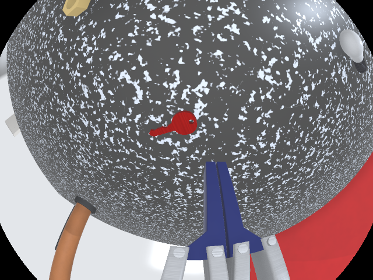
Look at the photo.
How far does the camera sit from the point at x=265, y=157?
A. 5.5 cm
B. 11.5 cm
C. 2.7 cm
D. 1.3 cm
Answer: B
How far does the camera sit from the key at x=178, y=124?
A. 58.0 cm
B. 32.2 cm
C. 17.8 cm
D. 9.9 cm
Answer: D
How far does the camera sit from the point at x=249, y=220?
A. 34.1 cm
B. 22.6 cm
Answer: B
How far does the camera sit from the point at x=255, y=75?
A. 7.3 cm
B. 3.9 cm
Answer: A
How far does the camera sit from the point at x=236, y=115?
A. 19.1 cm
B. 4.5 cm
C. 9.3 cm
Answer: C
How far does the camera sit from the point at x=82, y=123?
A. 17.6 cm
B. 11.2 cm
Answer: B
